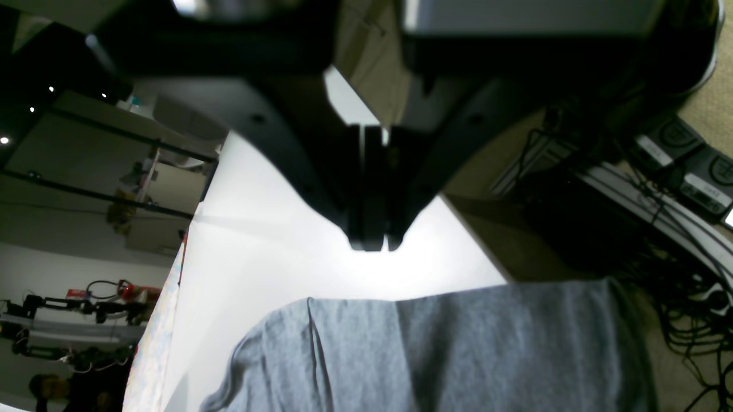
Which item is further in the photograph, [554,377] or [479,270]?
[479,270]

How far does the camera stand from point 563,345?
0.114 m

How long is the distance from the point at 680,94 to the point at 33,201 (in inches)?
190.63

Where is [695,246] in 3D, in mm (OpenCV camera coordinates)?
(630, 76, 584)

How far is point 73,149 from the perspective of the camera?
11.273 ft

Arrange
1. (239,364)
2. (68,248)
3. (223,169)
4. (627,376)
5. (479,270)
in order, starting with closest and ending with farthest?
(627,376)
(479,270)
(239,364)
(223,169)
(68,248)

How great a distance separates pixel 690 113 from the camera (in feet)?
2.183

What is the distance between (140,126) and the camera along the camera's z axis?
3992 millimetres

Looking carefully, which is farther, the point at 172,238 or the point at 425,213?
the point at 172,238

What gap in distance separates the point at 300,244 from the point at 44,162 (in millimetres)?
4470

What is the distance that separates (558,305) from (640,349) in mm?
26

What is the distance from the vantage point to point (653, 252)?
64.0cm

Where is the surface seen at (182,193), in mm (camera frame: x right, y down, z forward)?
(-2346, -171, 4005)

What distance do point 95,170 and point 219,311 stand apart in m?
4.157

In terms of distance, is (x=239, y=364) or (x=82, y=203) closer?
(x=239, y=364)

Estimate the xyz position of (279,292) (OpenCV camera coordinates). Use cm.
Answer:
(-9.7, 9.6, 34.5)

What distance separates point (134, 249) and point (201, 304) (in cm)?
379.9

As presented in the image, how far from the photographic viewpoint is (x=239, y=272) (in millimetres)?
489

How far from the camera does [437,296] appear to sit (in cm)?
15.3

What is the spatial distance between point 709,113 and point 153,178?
4669 mm

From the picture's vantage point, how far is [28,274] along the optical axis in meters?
2.950

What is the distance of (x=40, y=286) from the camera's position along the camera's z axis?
2971 mm

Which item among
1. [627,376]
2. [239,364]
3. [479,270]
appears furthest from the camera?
[239,364]
